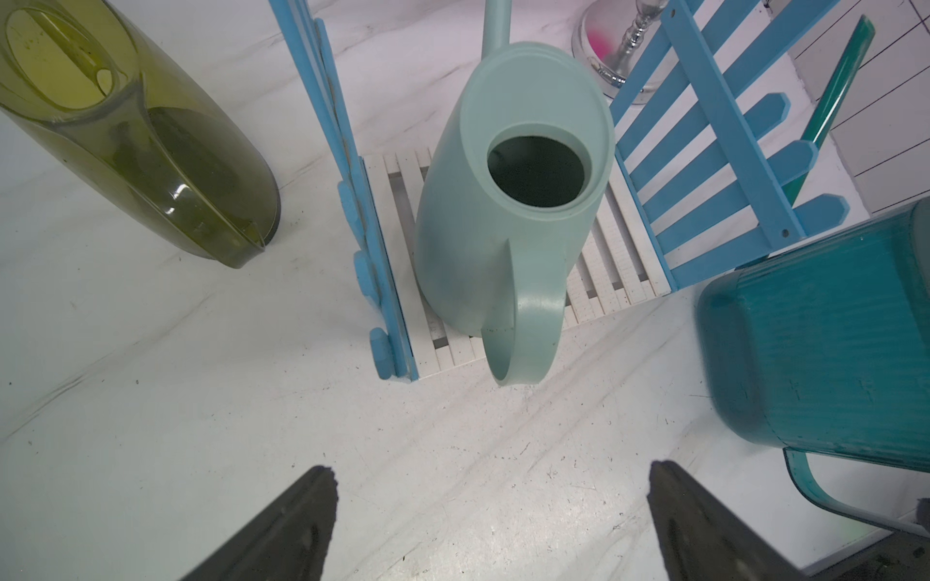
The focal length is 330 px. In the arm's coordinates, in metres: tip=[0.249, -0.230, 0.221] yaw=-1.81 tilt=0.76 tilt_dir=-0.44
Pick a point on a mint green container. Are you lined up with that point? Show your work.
Mint green container: pixel (504, 202)
Going straight down, the gripper lands at: (429, 416)
Offset right in the picture ≈ 0.018 m
Offset up in the picture ≈ 0.098 m
Picture right, in the arm's axes = (cos(yaw), sin(yaw)) = (cos(-1.81), sin(-1.81)) = (-0.237, -0.972)
Picture up, in the arm's axes = (-sin(yaw), cos(yaw)) = (0.972, -0.237)
Move = offset right × picture right + offset up × picture up = 0.018 × (-0.237, -0.972) + 0.098 × (0.972, -0.237) = (0.091, -0.041) m
New position = tip + move = (0.249, -0.230) + (0.091, -0.041) = (0.340, -0.271) m
Distance to move = √(0.091² + (-0.041)²) = 0.100 m
Lined up (within 0.02 m)? 0.100 ≥ 0.02, so no
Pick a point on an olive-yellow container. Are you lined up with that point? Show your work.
Olive-yellow container: pixel (151, 151)
Going straight down, the gripper lands at: (429, 416)
Offset right in the picture ≈ -0.163 m
Offset up in the picture ≈ 0.138 m
Picture right, in the arm's axes = (cos(yaw), sin(yaw)) = (cos(-1.81), sin(-1.81)) = (-0.237, -0.972)
Picture up, in the arm's axes = (-sin(yaw), cos(yaw)) = (0.972, -0.237)
Move = offset right × picture right + offset up × picture up = -0.163 × (-0.237, -0.972) + 0.138 × (0.972, -0.237) = (0.173, 0.126) m
New position = tip + move = (0.249, -0.230) + (0.173, 0.126) = (0.422, -0.104) m
Distance to move = √(0.173² + 0.126²) = 0.214 m
Lined up (within 0.02 m)? 0.214 ≥ 0.02, so no
